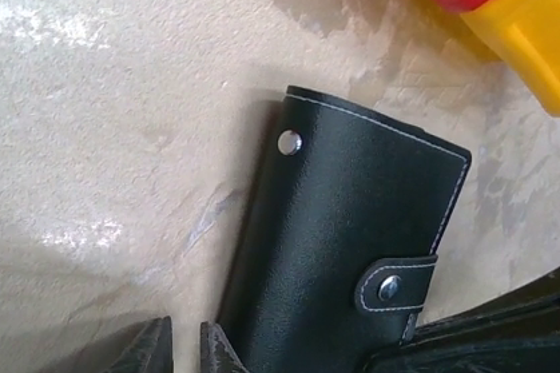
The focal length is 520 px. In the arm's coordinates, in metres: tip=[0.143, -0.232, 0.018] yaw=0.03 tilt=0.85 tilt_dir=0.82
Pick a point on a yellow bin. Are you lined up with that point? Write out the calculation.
Yellow bin: pixel (559, 24)
Spot straight below the gripper: (175, 327)
Error right in the image ≈ 0.139 m
Error up in the image ≈ 0.091 m
Image right, in the arm's axes = (cos(yaw), sin(yaw)) = (cos(0.03), sin(0.03)) = (1.000, 0.030)
Image up, in the arm's axes = (-sin(yaw), cos(yaw)) = (-0.030, 1.000)
Move = error right × image right + error up × image up = 0.139 × (1.000, 0.030) + 0.091 × (-0.030, 1.000) = (0.136, 0.095) m
Target = tip + move = (0.143, -0.232) + (0.136, 0.095) = (0.279, -0.137) m
Distance to move = √(0.136² + 0.095²) = 0.166 m
Lined up (within 0.02 m)? 0.166 ≥ 0.02, so no
